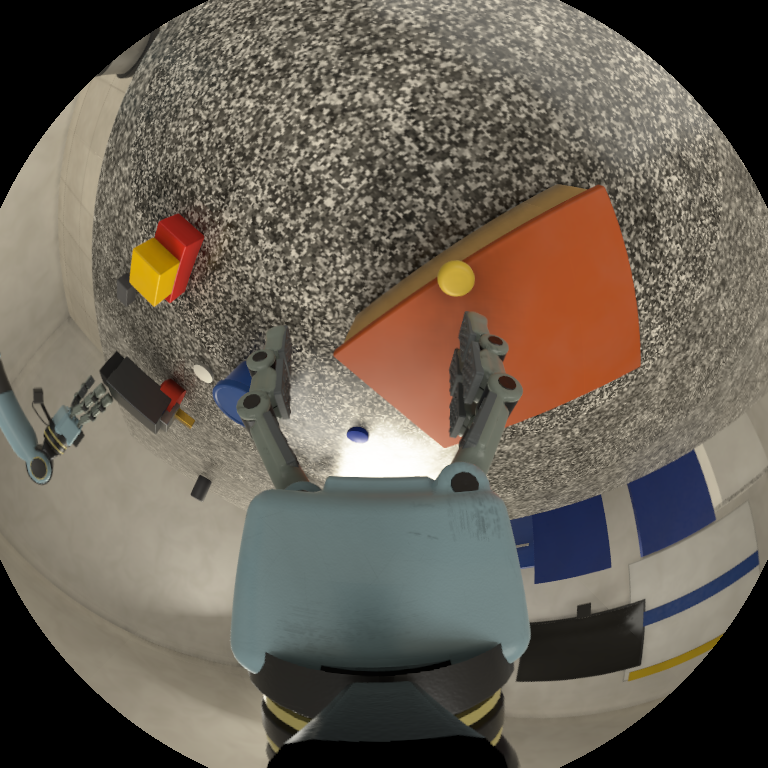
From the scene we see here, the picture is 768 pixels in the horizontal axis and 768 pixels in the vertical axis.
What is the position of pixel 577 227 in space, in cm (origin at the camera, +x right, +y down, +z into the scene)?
(11.0, -8.9, 9.5)

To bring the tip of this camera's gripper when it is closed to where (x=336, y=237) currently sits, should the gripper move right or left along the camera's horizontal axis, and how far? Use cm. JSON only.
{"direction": "left", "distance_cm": 3.3}

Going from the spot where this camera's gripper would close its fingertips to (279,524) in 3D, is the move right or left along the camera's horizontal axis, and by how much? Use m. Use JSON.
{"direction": "left", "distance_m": 0.017}

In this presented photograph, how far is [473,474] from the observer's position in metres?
0.062

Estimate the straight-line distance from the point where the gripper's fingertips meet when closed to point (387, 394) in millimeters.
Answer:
84

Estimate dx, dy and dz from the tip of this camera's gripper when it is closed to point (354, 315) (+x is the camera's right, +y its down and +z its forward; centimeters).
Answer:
(-2.2, -4.1, 9.1)

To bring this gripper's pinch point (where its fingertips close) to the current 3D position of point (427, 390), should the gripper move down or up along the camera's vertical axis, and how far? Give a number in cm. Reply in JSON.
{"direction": "down", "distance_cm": 2.9}

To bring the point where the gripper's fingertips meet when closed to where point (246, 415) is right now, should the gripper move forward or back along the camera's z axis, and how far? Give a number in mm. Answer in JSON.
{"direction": "back", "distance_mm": 56}

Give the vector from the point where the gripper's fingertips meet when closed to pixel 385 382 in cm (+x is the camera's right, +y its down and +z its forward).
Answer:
(0.7, 2.3, 6.6)

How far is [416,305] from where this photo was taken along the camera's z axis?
0.510ft

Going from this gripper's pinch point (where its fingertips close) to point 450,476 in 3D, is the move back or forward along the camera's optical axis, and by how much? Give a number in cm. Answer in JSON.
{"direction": "back", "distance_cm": 8.2}

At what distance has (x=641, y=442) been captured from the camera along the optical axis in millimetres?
302

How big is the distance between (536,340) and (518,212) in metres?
0.090

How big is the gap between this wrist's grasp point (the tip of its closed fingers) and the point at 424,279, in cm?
6.0

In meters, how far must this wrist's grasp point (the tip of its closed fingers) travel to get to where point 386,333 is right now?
0.034

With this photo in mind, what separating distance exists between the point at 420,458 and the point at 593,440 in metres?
0.305

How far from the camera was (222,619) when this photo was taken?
175.7 centimetres

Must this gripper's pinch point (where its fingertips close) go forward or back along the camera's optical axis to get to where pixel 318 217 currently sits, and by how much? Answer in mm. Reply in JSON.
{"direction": "forward", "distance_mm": 26}

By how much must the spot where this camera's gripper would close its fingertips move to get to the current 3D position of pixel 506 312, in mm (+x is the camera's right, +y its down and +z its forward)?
(85, -22, 3)

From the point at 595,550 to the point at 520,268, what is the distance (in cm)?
152.1
